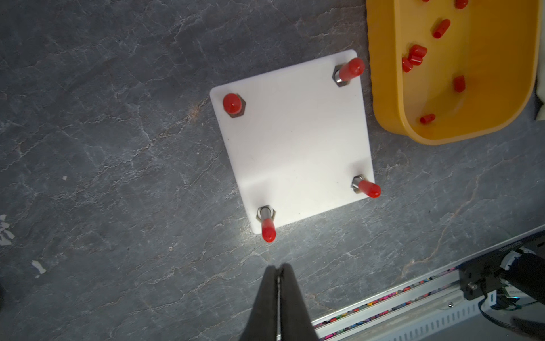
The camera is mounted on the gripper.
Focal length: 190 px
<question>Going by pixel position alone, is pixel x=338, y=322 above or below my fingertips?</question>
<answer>Below</answer>
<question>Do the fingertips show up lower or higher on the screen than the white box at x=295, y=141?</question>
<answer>Lower</answer>
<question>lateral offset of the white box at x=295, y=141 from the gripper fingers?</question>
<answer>Right: 1.5cm</answer>
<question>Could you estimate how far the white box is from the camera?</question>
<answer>About 14.1cm</answer>
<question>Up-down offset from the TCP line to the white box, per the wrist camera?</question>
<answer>Up: 4.1cm</answer>
